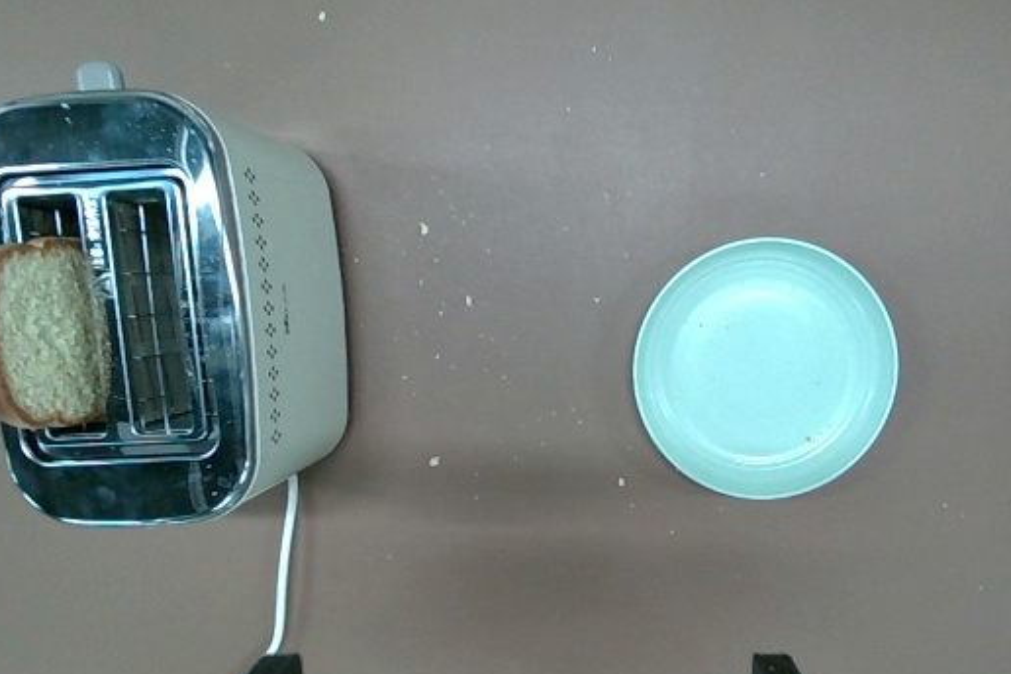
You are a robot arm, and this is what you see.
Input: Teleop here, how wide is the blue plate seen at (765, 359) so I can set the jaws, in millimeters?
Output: 198
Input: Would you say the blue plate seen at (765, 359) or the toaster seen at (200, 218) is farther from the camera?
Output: blue plate
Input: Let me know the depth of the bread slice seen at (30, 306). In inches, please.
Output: 16.0
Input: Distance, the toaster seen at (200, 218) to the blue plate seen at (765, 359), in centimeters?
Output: 39.7
